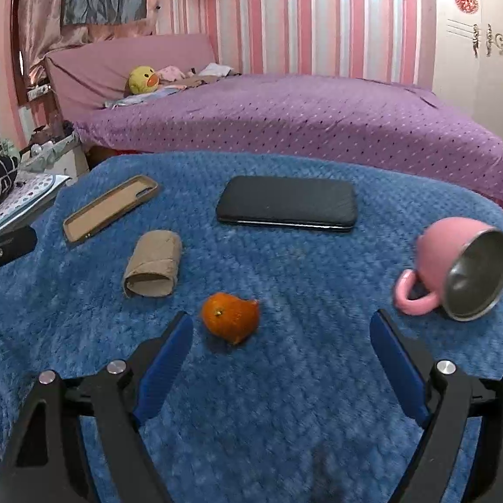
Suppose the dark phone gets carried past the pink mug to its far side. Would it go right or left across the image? right
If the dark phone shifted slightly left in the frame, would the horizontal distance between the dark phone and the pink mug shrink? no
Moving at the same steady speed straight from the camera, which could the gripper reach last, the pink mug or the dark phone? the dark phone
